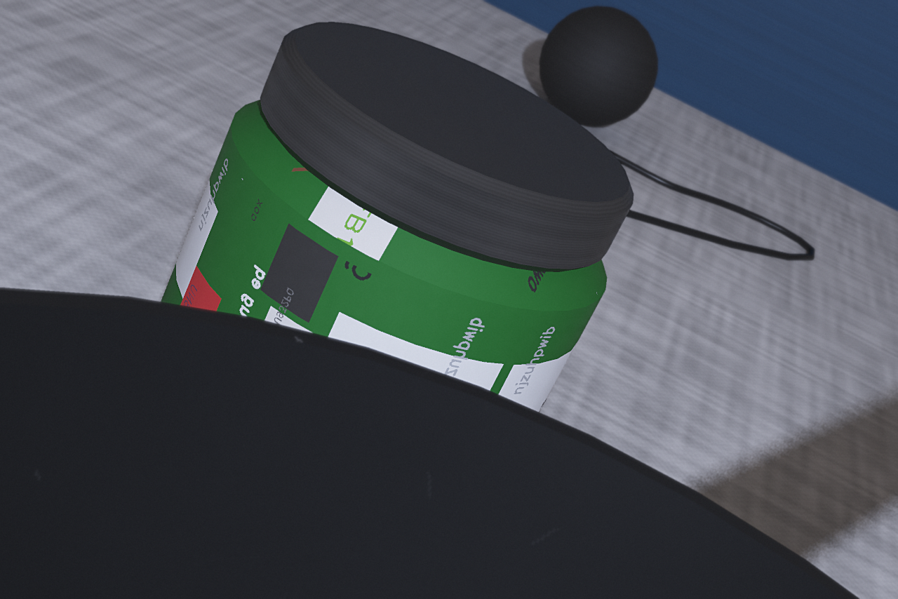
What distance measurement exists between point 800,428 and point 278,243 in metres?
0.269

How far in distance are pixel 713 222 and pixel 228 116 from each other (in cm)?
24.4

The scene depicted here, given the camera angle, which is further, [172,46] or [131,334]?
[172,46]

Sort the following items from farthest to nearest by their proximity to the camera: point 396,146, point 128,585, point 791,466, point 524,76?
point 524,76 > point 791,466 > point 396,146 > point 128,585

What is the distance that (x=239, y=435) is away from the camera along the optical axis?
0.549 feet

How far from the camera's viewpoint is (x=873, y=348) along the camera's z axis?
1.894 ft

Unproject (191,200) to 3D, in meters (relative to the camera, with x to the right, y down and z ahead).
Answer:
(-0.076, -0.029, 0.421)

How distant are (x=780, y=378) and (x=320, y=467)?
35.6cm

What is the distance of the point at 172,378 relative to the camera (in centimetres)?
16.0

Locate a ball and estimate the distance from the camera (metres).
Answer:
(598, 65), 0.654 metres

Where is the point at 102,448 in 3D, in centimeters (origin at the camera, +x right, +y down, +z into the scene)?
(-3.9, 1.7, 16.1)

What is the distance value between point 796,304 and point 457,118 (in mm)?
355

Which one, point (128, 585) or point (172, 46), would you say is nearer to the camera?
point (128, 585)

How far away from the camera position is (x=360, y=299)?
9.67 inches

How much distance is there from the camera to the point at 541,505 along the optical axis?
0.175 metres

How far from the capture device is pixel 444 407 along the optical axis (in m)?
0.170

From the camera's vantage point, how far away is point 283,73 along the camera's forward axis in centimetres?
25.5

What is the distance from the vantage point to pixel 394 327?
247 mm
